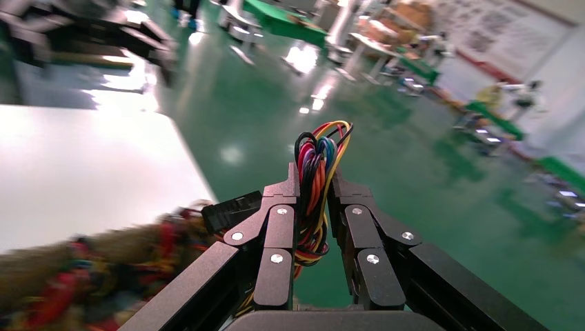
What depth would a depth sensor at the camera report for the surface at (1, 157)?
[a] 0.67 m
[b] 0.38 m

[a] 0.67 m

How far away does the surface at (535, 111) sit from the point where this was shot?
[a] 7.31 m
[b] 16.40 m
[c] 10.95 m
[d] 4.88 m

[d] 4.88 m

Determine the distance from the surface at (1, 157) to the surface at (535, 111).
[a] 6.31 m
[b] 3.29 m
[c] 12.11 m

[a] 6.31 m

